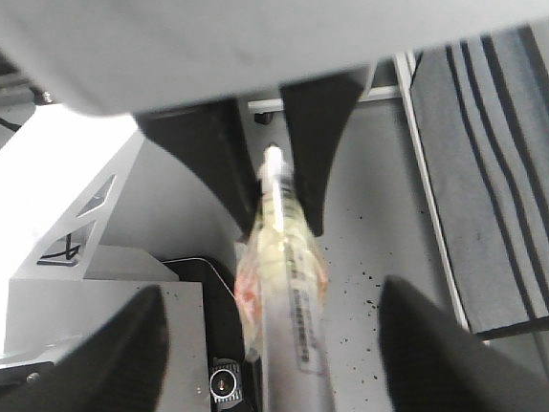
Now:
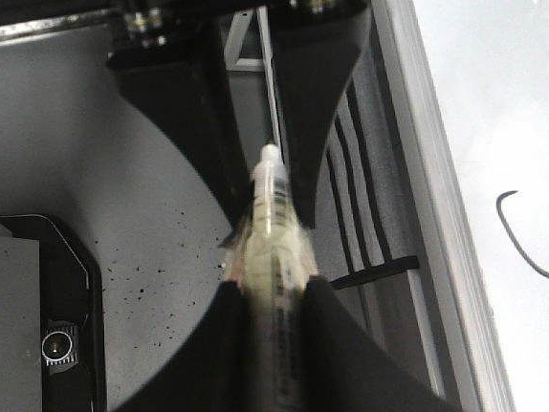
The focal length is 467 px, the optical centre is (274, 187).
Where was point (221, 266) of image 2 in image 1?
[370, 301]
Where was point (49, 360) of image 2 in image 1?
[217, 397]
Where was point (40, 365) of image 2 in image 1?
[209, 402]
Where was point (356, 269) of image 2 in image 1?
[538, 314]
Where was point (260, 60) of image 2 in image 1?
[395, 87]
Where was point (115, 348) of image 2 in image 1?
hidden
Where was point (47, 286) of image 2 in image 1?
[210, 324]
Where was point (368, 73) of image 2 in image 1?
[532, 95]
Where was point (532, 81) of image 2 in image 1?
out of view
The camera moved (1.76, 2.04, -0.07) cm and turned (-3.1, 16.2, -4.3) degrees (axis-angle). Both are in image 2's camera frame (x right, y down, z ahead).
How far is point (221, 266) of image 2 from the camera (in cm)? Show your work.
Match in image 1: (370, 301)
Lens distortion: small
Without the rotation = (370, 301) rotated by (3.1, -16.2, 4.3) degrees = (229, 275)
Shift in y = 275 − 266 = 9 px, too small to triangulate
Depth by eye ≈ 109.1 cm
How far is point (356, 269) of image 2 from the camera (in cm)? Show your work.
Match in image 1: (538, 314)
Lens distortion: small
Without the rotation = (538, 314) rotated by (3.1, -16.2, 4.3) degrees = (374, 288)
Shift in y = 288 − 269 = 19 px
Pixels from centre = 288 − 187 = 101 px
Depth = (focal length × move down − pixels from centre × move ahead) / shift = (467 × 2.04 − 101 × (-0.07)) / 19 = (952.68 − (-7.07)) / 19 = 959.75 / 19 = 50.5 cm
